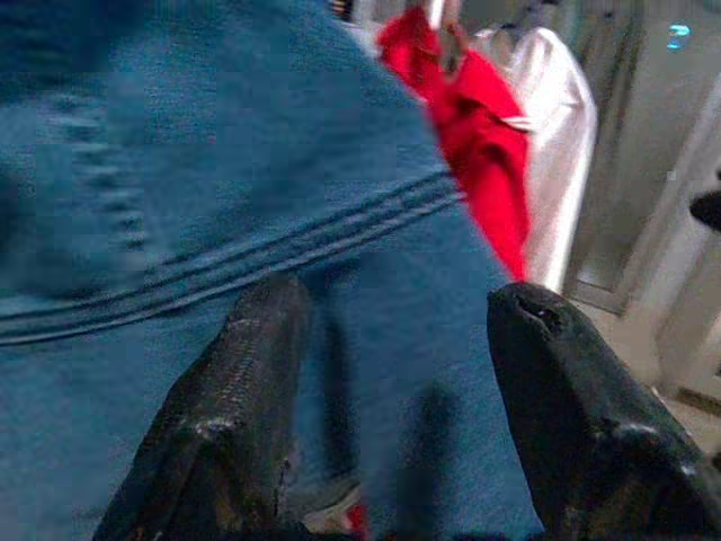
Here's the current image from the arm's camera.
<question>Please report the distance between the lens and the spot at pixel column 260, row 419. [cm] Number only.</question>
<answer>6.7</answer>
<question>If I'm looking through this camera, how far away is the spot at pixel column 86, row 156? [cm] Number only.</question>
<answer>11.2</answer>
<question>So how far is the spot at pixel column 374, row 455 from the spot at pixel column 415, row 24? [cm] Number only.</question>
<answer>42.5</answer>
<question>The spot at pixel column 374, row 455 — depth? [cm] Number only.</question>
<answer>13.8</answer>
